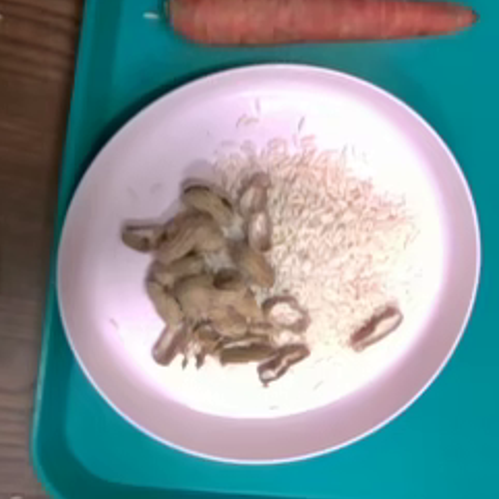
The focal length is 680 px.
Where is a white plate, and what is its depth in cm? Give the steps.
Location: (261, 102)
Edges: (59, 263), (477, 263)
Apparent size = 477 - 59 = 418 px
Real size ≈ 18.8 cm
Distance from the camera = focal length * real size / apparent size = 680 * 18.8 / 418 = 30.6 cm
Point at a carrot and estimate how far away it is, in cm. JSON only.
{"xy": [228, 7], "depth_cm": 26.5}
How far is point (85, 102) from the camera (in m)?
0.282
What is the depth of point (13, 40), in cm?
27.7
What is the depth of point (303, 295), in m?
0.301
